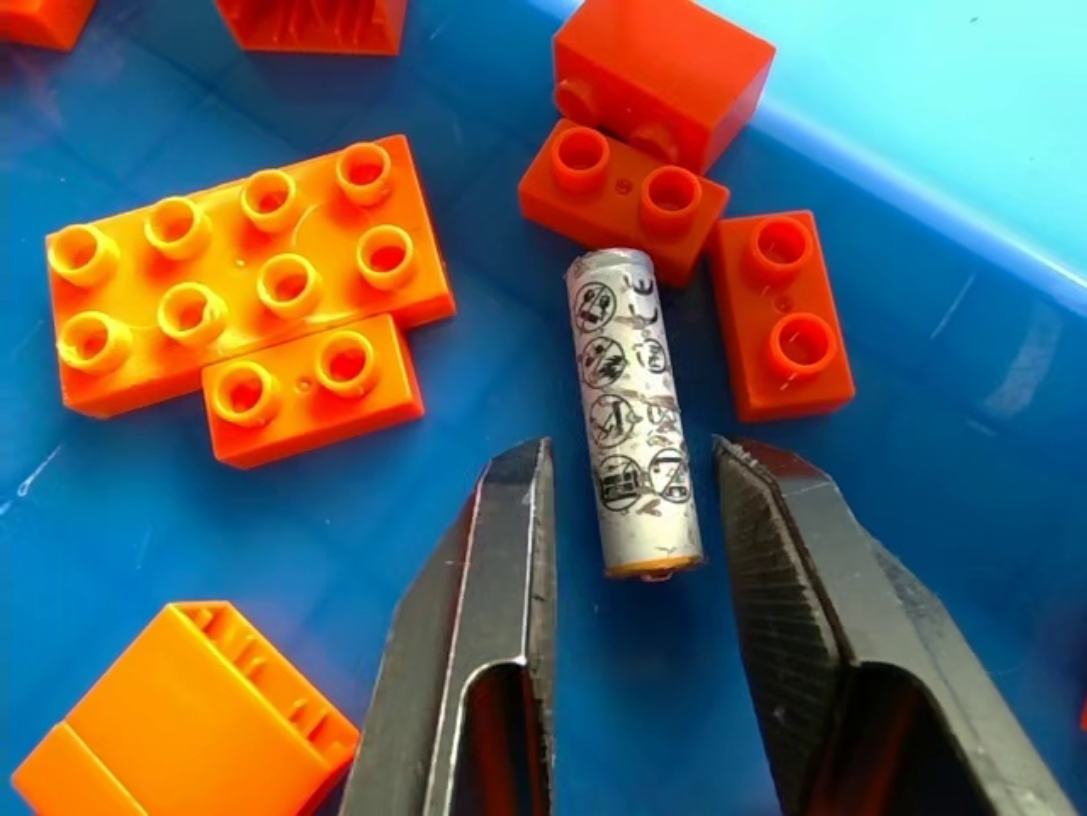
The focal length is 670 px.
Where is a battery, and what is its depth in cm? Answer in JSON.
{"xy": [630, 412], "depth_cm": 10.0}
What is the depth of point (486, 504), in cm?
7.7
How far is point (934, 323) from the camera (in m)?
0.12
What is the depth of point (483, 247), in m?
0.12
